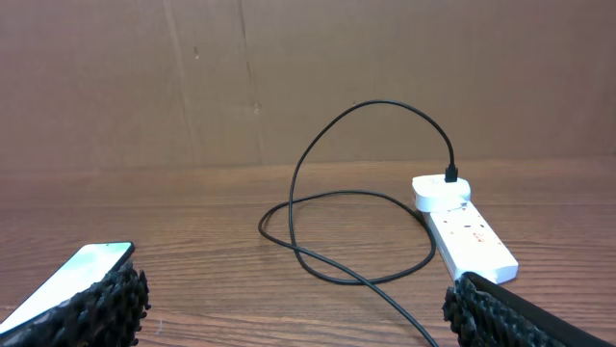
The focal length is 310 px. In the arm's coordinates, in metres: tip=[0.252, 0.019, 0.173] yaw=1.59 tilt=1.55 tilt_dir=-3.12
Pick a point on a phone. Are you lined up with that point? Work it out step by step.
Phone: pixel (99, 258)
Spot straight below the gripper: below the picture
Offset right in the picture ≈ -0.281 m
Offset up in the picture ≈ 0.238 m
Picture right, in the arm's axes = (cos(yaw), sin(yaw)) = (cos(1.59), sin(1.59)) = (-0.019, 1.000)
Picture up, in the arm's axes = (-sin(yaw), cos(yaw)) = (-1.000, -0.019)
Move = offset right × picture right + offset up × picture up = -0.281 × (-0.019, 1.000) + 0.238 × (-1.000, -0.019) = (-0.233, -0.286) m
Target = tip + move = (0.252, 0.019) + (-0.233, -0.286) = (0.019, -0.267) m
Length of the move = √((-0.233)² + (-0.286)²) = 0.369 m
Lined up (within 0.02 m)? 0.369 ≥ 0.02, so no
